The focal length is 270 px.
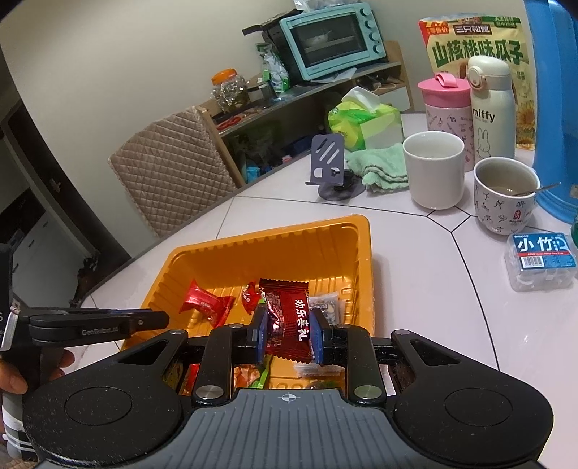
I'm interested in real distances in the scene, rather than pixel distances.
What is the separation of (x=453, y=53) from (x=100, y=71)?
135.3 centimetres

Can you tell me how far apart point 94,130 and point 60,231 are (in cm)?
206.0

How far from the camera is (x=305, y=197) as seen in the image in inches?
18.35

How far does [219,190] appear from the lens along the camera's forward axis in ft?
3.666

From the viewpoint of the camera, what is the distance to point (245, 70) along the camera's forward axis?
106.5cm

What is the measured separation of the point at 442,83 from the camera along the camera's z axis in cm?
29.9

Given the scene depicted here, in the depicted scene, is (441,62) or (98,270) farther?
(98,270)

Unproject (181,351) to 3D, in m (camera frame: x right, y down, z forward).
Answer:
(-0.036, 0.034, 0.080)

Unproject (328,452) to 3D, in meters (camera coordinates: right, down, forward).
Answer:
(0.007, 0.037, 0.039)

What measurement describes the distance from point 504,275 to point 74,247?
134.88 inches

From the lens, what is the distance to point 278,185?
0.531 m

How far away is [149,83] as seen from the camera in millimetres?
944

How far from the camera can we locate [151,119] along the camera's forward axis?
1044 millimetres

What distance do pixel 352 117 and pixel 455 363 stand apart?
0.476 metres

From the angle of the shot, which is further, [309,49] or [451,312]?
[309,49]

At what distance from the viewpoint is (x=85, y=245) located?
97.82 inches

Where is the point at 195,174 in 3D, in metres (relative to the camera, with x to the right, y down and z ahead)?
(-0.392, -0.315, 1.052)

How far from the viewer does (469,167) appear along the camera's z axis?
349 mm

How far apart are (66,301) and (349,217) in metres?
2.787

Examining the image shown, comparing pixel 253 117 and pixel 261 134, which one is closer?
pixel 253 117

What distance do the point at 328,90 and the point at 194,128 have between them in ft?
1.991

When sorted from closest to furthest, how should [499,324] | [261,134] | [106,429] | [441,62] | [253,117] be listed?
[106,429] < [499,324] < [441,62] < [253,117] < [261,134]

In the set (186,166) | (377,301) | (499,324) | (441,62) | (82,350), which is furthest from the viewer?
(186,166)
